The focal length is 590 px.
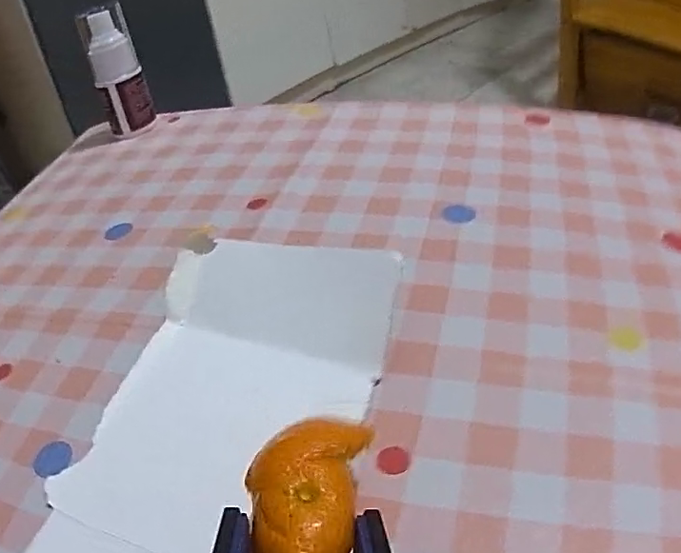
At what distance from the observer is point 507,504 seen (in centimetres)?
14.2

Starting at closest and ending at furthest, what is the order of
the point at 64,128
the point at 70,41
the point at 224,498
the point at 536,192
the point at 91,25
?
the point at 224,498 < the point at 536,192 < the point at 91,25 < the point at 70,41 < the point at 64,128

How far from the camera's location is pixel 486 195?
0.861 ft

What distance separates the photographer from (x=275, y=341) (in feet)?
0.656

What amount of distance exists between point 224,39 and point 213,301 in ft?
3.786

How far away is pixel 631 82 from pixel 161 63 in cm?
100.3

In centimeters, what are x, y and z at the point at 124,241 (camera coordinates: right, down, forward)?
(-10.3, -1.9, 26.9)

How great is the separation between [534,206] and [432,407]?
0.124 m

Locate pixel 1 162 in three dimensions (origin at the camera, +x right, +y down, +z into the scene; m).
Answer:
(-0.787, -0.304, 1.212)

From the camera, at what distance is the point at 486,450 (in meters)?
0.157

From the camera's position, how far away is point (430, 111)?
343 mm

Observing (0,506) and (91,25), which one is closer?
(0,506)

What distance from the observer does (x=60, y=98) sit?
0.959 metres

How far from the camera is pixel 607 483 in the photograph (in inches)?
5.64

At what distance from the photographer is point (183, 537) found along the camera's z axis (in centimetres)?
14.4

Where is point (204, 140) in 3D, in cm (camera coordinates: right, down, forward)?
(-8.2, -8.6, 35.0)

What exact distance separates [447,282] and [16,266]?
0.213 metres

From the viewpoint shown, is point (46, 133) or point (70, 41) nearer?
point (70, 41)

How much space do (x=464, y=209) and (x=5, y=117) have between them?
122.9 centimetres

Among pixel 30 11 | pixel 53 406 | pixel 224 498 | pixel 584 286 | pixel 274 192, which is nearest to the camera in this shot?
pixel 224 498

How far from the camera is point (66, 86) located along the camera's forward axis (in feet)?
3.139

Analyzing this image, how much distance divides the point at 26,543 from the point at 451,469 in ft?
0.423

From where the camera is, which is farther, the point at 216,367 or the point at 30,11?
the point at 30,11
